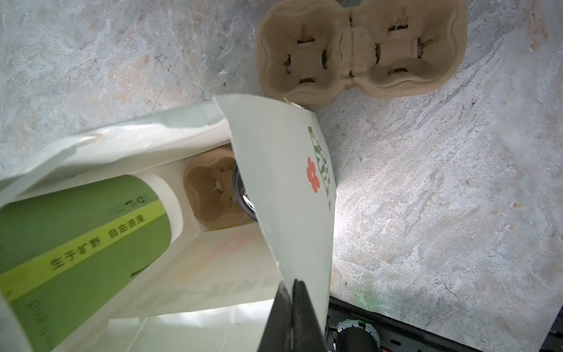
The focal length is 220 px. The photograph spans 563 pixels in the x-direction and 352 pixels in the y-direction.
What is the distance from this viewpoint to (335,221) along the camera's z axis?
0.349m

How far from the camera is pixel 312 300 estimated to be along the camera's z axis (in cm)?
8.4

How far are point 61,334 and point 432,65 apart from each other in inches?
14.47

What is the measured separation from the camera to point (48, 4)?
0.386 m

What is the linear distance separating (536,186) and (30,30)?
2.720 feet

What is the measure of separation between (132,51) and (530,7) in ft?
1.822

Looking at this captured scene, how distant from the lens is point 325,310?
0.418ft

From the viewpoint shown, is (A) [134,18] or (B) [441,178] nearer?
(B) [441,178]

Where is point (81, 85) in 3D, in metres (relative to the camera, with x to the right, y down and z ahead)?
(-0.355, -0.151, 0.402)

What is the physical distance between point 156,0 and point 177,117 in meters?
0.376

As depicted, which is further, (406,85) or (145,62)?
(145,62)

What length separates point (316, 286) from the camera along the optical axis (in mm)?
116

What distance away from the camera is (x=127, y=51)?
1.217 ft

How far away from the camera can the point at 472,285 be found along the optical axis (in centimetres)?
32.3

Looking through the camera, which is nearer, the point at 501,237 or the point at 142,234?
the point at 142,234

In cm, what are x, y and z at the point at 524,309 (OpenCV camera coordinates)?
(34.1, 17.5, 31.4)

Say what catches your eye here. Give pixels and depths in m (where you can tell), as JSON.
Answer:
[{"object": "brown pulp carrier", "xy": [209, 189]}, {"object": "spare carrier", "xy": [360, 44], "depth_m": 0.244}]

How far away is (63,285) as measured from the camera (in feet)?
0.404
